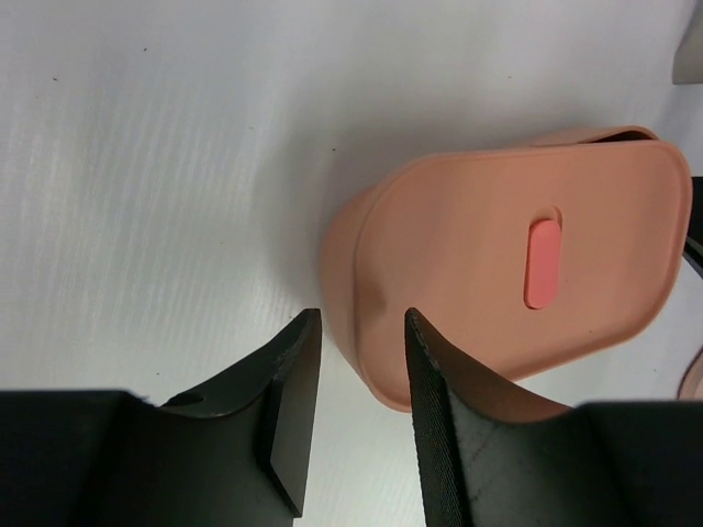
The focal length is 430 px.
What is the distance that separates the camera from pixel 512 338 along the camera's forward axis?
0.19 metres

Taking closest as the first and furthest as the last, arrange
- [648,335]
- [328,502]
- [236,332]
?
[236,332], [328,502], [648,335]

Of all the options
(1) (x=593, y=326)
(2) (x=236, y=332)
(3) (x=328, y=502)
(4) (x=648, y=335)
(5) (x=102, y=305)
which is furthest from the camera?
(4) (x=648, y=335)

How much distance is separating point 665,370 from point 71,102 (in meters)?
0.44

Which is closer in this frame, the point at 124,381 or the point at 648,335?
the point at 124,381

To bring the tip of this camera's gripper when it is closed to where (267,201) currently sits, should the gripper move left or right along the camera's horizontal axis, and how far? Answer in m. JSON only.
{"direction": "left", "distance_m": 0.039}

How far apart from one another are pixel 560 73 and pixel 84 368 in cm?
26.7

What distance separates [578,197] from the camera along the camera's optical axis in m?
0.18

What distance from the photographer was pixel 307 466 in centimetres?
12.0

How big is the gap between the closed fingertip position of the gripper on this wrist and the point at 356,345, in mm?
9

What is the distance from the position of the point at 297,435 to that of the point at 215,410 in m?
0.04

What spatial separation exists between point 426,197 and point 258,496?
10.6cm

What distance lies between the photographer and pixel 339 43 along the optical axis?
0.576 feet

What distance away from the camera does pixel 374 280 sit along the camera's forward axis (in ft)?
0.49

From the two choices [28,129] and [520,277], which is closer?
[28,129]

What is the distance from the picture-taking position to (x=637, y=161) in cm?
18.8

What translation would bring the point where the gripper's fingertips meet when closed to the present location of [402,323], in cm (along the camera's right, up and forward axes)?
(1.6, -0.3, 1.2)

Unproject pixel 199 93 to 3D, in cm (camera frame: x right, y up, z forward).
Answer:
(-5.9, 6.4, 15.9)

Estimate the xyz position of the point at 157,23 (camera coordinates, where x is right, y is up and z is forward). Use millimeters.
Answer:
(-70, 84, 148)

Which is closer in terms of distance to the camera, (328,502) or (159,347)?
(159,347)

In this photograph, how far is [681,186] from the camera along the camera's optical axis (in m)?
0.20

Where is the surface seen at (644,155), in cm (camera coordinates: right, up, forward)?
(12.7, 4.8, 18.8)

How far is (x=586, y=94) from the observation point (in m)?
0.24

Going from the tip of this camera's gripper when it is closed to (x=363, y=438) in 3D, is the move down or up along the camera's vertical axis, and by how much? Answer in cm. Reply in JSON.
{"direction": "down", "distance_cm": 7.8}

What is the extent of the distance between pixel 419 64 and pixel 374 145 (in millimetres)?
42

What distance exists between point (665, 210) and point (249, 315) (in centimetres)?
20.6

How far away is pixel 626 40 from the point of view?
240 mm
